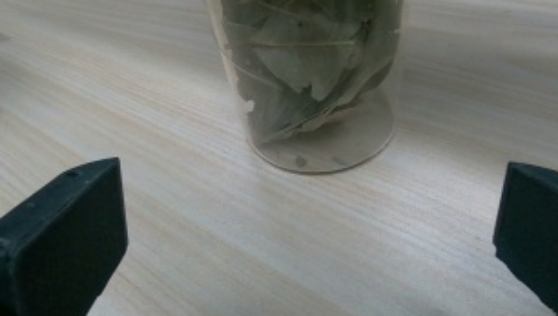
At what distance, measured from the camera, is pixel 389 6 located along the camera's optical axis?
116mm

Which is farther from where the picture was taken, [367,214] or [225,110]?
[225,110]

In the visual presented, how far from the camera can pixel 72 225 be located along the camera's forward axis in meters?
0.07

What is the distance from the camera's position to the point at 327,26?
0.368 ft

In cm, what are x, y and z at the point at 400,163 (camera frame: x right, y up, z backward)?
(4.5, -0.2, -14.9)

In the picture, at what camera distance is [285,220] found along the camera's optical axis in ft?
0.46

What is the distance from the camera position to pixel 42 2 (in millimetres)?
303

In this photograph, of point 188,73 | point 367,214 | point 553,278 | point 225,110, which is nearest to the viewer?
point 553,278

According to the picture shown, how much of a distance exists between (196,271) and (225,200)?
0.03 metres

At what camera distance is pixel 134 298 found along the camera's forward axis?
0.13m

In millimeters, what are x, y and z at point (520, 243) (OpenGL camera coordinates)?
(51, -18, -85)

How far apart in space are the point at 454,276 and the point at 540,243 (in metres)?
0.04

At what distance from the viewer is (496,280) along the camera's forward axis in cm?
11.6

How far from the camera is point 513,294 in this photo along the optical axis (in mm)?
113

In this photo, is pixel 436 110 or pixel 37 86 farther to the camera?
pixel 37 86

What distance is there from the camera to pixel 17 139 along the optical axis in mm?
194

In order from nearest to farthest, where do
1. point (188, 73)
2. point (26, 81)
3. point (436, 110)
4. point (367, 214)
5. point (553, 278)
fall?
point (553, 278)
point (367, 214)
point (436, 110)
point (188, 73)
point (26, 81)

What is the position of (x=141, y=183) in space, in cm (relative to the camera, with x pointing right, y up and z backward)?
(-5.6, -1.0, -16.2)

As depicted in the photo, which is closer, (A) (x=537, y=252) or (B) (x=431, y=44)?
(A) (x=537, y=252)

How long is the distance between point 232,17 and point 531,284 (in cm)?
9.9

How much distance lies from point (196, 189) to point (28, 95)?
0.443ft

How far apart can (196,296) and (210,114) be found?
86mm
